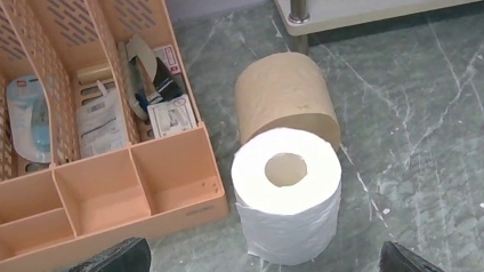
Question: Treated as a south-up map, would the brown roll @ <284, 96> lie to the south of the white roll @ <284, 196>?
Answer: yes

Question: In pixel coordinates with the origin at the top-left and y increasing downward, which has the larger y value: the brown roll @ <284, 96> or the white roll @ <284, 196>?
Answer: the white roll

